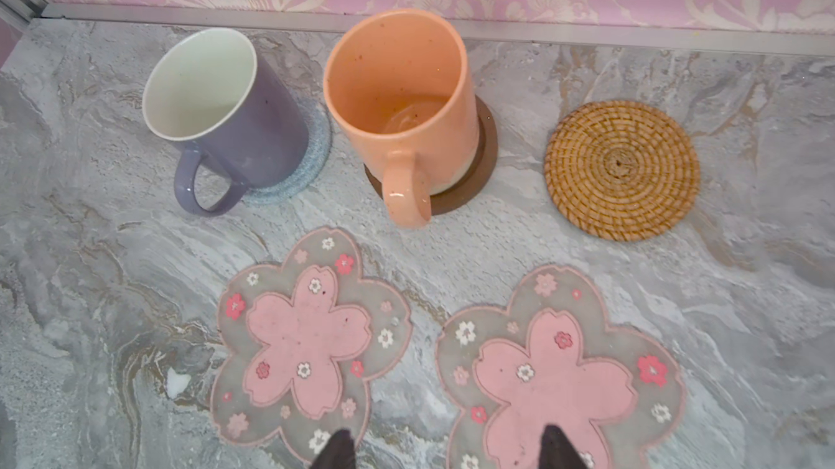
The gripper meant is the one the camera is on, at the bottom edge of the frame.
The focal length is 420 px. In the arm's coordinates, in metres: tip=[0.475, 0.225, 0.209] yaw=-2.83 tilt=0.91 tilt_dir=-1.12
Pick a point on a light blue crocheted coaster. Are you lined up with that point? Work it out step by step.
Light blue crocheted coaster: at (318, 145)
Where the gripper would land if lowered straight down: (494, 430)
Gap right in the image ≈ -0.137 m
Gap up in the image ≈ 0.207 m
Image right, in the arm's axes = (cos(yaw), sin(yaw)) = (cos(-2.83), sin(-2.83)) = (-0.952, -0.307)
Image up, in the arm's axes = (-sin(yaw), cos(yaw)) = (0.307, -0.952)
Move = gap right × image right + gap up × image up = -0.137 × (-0.952, -0.307) + 0.207 × (0.307, -0.952) = (0.194, -0.155) m
Goal = tip + move = (0.475, 0.225) + (0.194, -0.155) = (0.669, 0.070) m
Distance to move = √(0.194² + (-0.155)²) = 0.248 m
Lined up (within 0.02 m)? 0.248 ≥ 0.02, so no
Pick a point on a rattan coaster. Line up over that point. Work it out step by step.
Rattan coaster: at (622, 169)
Where the gripper would land if lowered straight down: (494, 430)
Gap right in the image ≈ 0.103 m
Gap up in the image ≈ 0.161 m
Image right, in the arm's axes = (cos(yaw), sin(yaw)) = (cos(-2.83), sin(-2.83)) = (-0.952, -0.307)
Image up, in the arm's axes = (-sin(yaw), cos(yaw)) = (0.307, -0.952)
Move = gap right × image right + gap up × image up = 0.103 × (-0.952, -0.307) + 0.161 × (0.307, -0.952) = (-0.049, -0.185) m
Goal = tip + move = (0.475, 0.225) + (-0.049, -0.185) = (0.426, 0.040) m
Distance to move = √((-0.049)² + (-0.185)²) = 0.191 m
Lined up already (within 0.02 m)? 0.191 ≥ 0.02, so no
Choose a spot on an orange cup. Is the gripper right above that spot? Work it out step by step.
Orange cup: at (405, 107)
Where the gripper would land if lowered straight down: (494, 430)
Gap right in the image ≈ -0.057 m
Gap up in the image ≈ 0.221 m
Image right, in the arm's axes = (cos(yaw), sin(yaw)) = (cos(-2.83), sin(-2.83)) = (-0.952, -0.307)
Image up, in the arm's axes = (-sin(yaw), cos(yaw)) = (0.307, -0.952)
Move = gap right × image right + gap up × image up = -0.057 × (-0.952, -0.307) + 0.221 × (0.307, -0.952) = (0.122, -0.193) m
Goal = tip + move = (0.475, 0.225) + (0.122, -0.193) = (0.597, 0.032) m
Distance to move = √(0.122² + (-0.193)²) = 0.228 m
Lined up (within 0.02 m)? 0.228 ≥ 0.02, so no
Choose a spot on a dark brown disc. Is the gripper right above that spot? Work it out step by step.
Dark brown disc: at (486, 152)
Where the gripper would land if lowered straight down: (494, 430)
Gap right in the image ≈ 0.005 m
Gap up in the image ≈ 0.183 m
Image right, in the arm's axes = (cos(yaw), sin(yaw)) = (cos(-2.83), sin(-2.83)) = (-0.952, -0.307)
Image up, in the arm's axes = (-sin(yaw), cos(yaw)) = (0.307, -0.952)
Move = gap right × image right + gap up × image up = 0.005 × (-0.952, -0.307) + 0.183 × (0.307, -0.952) = (0.051, -0.176) m
Goal = tip + move = (0.475, 0.225) + (0.051, -0.176) = (0.526, 0.049) m
Distance to move = √(0.051² + (-0.176)²) = 0.183 m
Lined up (within 0.02 m)? 0.183 ≥ 0.02, so no
